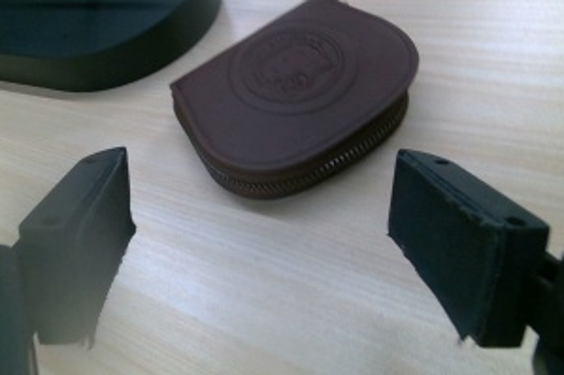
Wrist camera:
I'm wondering whether the brown zip coin pouch is less wide than 6 inches. Write 1 for yes and 0 for no. Answer: 1
How far away does the brown zip coin pouch sit from the point where this was shot? Answer: 7.0 inches
